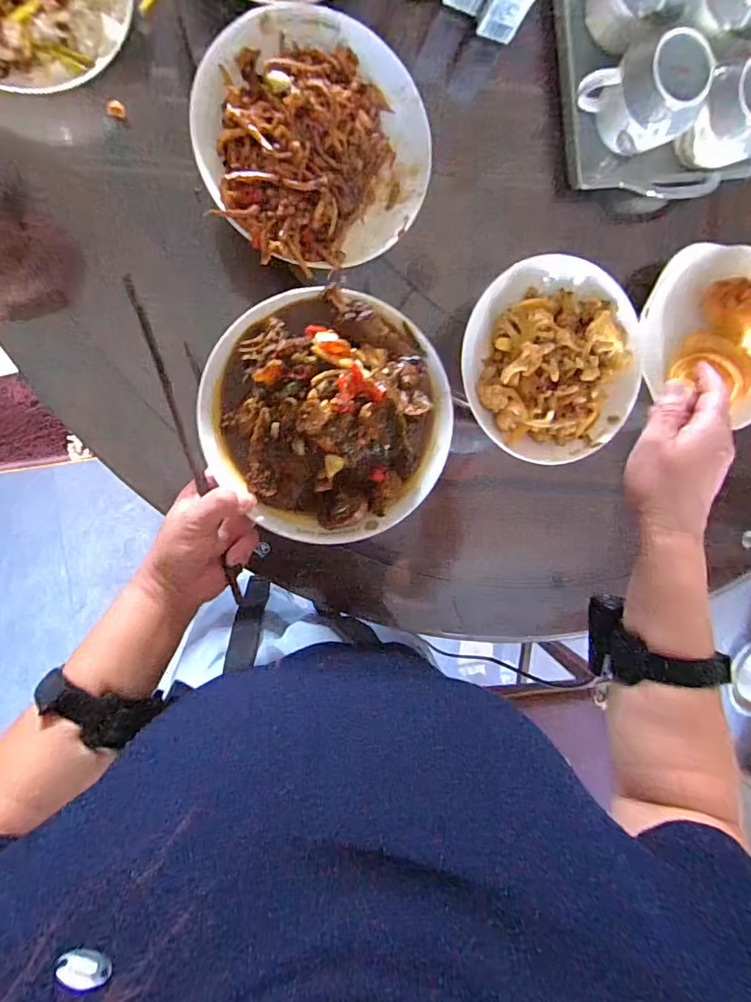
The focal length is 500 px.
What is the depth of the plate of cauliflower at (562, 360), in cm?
50.6
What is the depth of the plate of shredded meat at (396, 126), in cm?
43.0
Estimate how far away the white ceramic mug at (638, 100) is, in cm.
46.9
